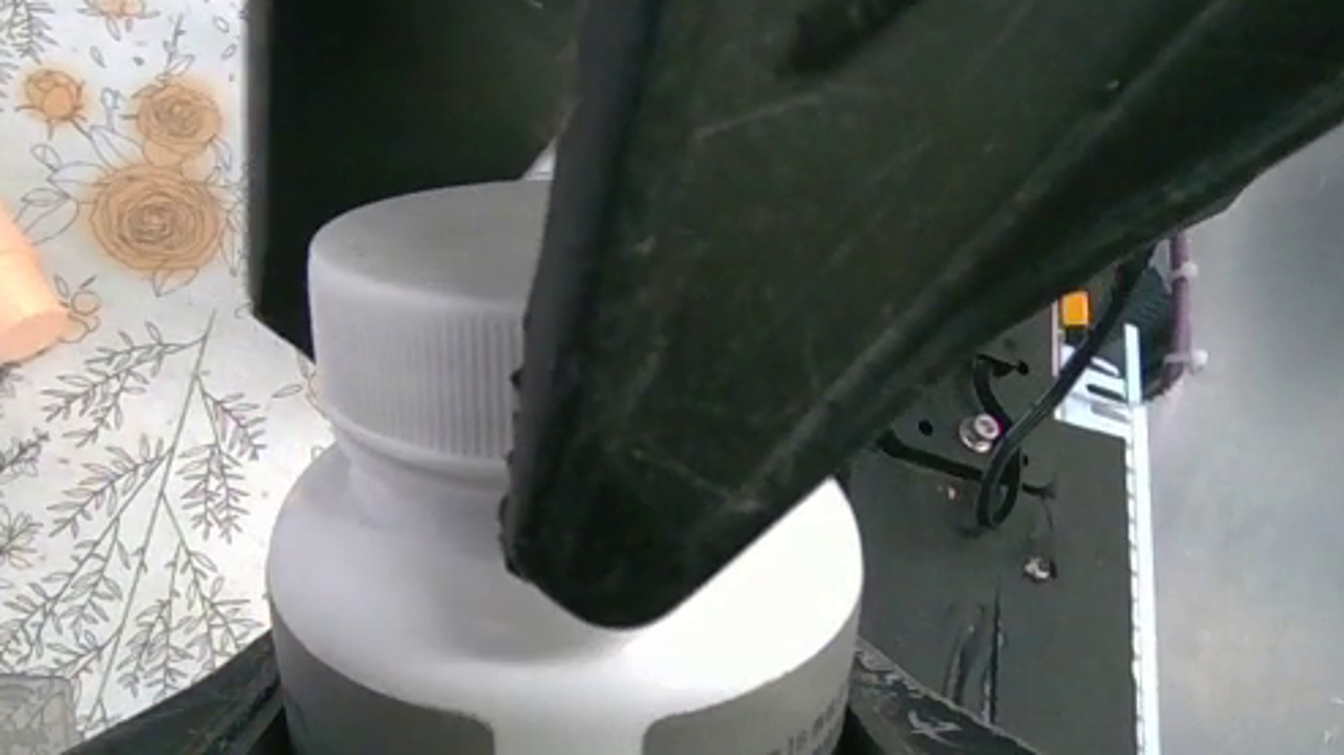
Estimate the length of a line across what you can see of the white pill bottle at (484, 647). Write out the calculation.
Actual size ≈ 4.5 cm
Endpoints: (279, 647), (851, 647)
Size in the image = 851 - 279 = 572 px
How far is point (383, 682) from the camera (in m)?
0.083
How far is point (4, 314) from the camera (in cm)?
32.6
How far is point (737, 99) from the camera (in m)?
0.056
